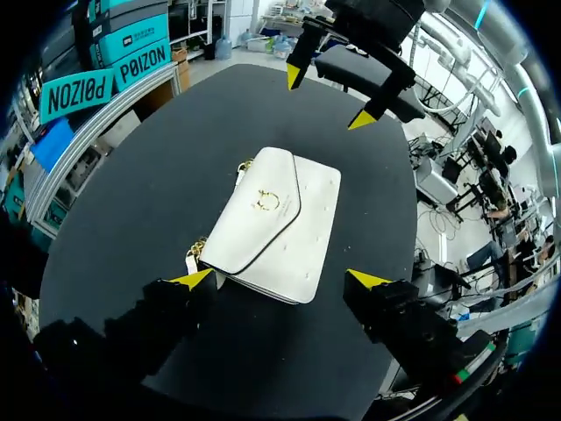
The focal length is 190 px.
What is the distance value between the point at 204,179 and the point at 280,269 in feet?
0.668

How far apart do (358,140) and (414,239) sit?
27.3 cm

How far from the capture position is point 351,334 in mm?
215

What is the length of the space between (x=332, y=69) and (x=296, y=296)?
1.054m

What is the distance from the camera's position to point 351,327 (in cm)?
22.1

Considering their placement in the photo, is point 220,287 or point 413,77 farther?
point 220,287

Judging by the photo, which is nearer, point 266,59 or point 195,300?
point 195,300

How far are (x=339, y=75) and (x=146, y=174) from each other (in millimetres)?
994

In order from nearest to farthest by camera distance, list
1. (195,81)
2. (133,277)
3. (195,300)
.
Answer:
(195,300) → (133,277) → (195,81)

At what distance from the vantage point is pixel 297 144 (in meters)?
0.374

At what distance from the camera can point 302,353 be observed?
7.75 inches

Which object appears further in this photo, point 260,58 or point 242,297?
point 260,58

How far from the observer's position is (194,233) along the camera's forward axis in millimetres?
254

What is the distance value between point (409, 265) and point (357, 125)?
0.892 ft

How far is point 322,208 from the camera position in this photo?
0.248m

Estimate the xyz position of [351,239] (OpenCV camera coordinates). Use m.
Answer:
(0.117, 0.051, 0.288)

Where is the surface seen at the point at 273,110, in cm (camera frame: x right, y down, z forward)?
(-1.8, -25.3, 42.7)

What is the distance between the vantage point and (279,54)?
2.519 metres

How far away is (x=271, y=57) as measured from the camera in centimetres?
258.7

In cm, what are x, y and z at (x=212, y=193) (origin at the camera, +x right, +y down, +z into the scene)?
(-11.0, -2.6, 28.9)

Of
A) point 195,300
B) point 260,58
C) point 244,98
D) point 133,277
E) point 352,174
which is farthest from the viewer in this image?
point 260,58

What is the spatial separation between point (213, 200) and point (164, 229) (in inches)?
3.68

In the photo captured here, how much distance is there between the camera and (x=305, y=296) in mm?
186
